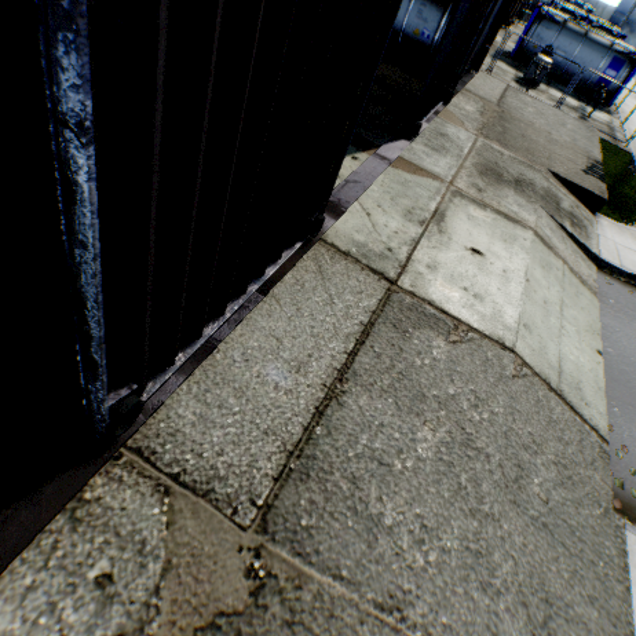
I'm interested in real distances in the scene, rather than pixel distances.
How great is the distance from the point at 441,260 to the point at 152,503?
6108mm

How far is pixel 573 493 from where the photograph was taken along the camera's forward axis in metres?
5.92

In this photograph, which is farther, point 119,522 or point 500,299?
point 500,299

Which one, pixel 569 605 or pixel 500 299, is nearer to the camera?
pixel 569 605

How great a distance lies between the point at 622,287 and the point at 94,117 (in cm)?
1268

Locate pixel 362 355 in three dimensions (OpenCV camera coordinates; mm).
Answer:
(629, 504, 6052)

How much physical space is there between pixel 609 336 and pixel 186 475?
30.1 ft

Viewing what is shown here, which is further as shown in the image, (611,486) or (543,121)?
(543,121)

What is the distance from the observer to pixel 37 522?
386cm

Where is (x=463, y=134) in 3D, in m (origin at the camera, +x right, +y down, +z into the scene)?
(4.50, -5.67, 12.97)

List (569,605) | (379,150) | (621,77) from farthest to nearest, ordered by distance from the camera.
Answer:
(621,77) → (379,150) → (569,605)

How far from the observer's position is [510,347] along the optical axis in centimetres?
706

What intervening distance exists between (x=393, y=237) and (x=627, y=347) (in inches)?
230

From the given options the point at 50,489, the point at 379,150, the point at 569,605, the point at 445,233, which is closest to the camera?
the point at 50,489

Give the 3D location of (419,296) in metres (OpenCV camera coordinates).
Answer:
(1.70, -0.37, 7.23)

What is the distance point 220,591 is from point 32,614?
135cm

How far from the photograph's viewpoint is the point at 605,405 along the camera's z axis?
7860mm

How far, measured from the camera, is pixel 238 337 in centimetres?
566

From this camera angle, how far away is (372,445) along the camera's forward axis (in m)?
5.21

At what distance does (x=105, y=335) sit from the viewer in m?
3.49

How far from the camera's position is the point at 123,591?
12.4 feet

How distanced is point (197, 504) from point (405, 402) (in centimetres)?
275

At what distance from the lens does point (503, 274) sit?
8.42 m
